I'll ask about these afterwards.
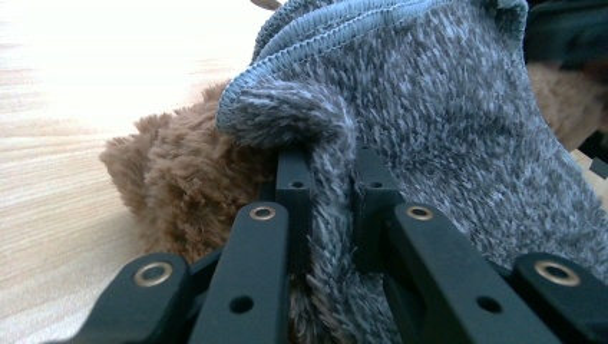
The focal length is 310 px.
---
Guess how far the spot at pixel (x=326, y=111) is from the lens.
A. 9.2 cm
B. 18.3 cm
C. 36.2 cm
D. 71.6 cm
A.
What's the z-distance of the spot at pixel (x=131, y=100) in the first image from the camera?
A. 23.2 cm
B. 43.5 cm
A.
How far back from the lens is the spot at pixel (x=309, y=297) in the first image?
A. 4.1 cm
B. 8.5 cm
B.
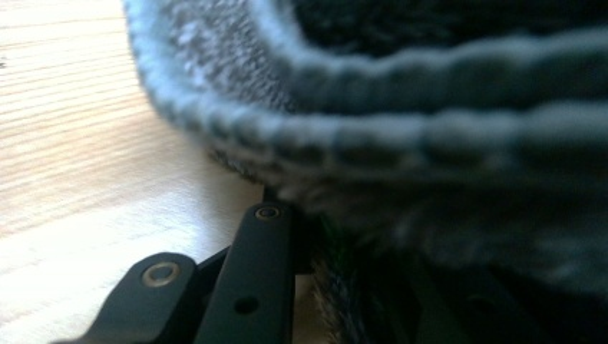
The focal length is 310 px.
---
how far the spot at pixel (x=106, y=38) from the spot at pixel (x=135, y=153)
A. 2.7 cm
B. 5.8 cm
B.
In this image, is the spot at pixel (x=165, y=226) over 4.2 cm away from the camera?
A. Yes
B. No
A.
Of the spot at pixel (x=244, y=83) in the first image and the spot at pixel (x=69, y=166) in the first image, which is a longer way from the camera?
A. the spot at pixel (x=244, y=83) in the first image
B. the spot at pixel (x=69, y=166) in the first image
B.
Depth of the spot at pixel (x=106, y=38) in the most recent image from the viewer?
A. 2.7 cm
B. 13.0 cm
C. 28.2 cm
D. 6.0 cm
B.
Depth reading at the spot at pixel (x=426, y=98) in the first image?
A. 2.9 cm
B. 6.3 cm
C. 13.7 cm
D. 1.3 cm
C.
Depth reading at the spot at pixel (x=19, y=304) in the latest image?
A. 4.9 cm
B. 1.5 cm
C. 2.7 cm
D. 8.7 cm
D.
